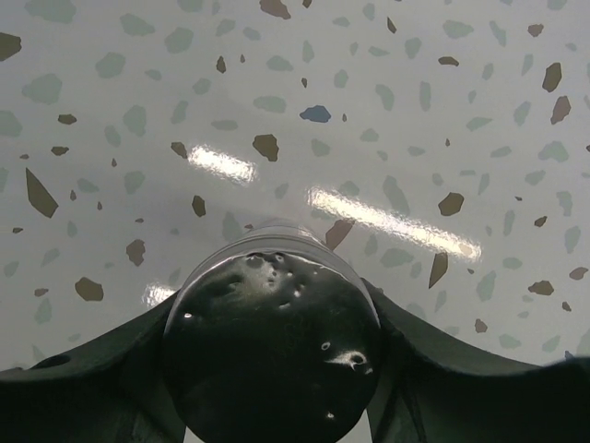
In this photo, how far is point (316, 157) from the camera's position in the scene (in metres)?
0.236

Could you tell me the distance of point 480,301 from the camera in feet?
0.822

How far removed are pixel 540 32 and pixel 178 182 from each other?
264mm

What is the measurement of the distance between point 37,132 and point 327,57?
19.0 centimetres

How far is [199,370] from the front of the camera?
88mm

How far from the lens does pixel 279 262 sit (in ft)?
0.296

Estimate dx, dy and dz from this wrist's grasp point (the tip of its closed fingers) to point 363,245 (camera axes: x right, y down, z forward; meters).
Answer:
(0.050, -0.011, 0.094)

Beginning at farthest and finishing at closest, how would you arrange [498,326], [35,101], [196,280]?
[498,326] → [35,101] → [196,280]

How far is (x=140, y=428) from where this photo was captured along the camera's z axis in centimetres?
8.0

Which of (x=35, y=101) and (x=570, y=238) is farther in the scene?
(x=570, y=238)

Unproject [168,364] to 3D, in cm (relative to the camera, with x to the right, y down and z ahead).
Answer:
(-3.3, 3.5, 8.9)

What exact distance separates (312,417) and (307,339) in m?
0.020

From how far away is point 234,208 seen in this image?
0.769 ft

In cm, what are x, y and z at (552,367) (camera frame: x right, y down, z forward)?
(2.7, 1.6, 3.9)

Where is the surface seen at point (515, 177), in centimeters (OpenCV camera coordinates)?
(14.9, -3.2, 24.7)

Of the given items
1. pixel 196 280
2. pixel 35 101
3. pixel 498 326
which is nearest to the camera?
pixel 196 280

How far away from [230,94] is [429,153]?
0.137m

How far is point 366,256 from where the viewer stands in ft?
0.796

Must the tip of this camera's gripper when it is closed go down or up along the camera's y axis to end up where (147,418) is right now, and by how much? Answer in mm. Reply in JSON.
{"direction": "down", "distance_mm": 21}

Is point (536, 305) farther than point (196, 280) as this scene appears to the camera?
Yes

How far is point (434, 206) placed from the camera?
244 mm

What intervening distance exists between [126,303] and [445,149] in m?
0.235

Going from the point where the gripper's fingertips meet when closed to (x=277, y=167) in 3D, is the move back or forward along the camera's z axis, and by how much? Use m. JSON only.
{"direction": "forward", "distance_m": 0.086}

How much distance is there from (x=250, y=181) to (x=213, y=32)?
97 mm

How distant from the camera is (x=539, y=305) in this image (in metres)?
0.254

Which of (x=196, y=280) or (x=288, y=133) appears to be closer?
(x=196, y=280)

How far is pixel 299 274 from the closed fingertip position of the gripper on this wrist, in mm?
60
